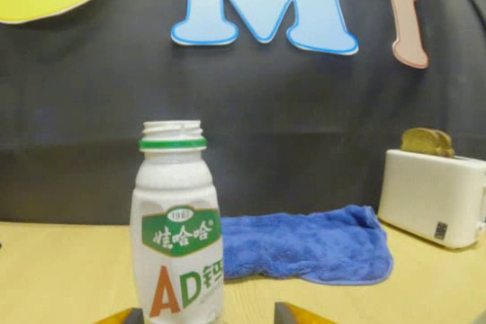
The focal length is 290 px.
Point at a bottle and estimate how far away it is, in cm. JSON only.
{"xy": [175, 219], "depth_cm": 16.0}
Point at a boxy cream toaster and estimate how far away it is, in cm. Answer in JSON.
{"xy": [435, 187], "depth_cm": 40.4}
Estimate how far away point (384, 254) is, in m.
0.363
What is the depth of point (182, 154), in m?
0.162
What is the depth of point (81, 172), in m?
0.527
